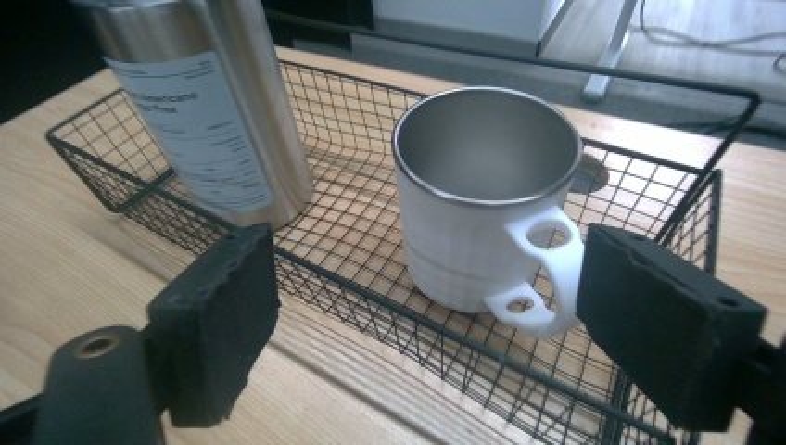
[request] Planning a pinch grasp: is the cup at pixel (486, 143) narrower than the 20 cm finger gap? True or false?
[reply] true
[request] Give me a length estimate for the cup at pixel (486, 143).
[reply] about 11.8 cm
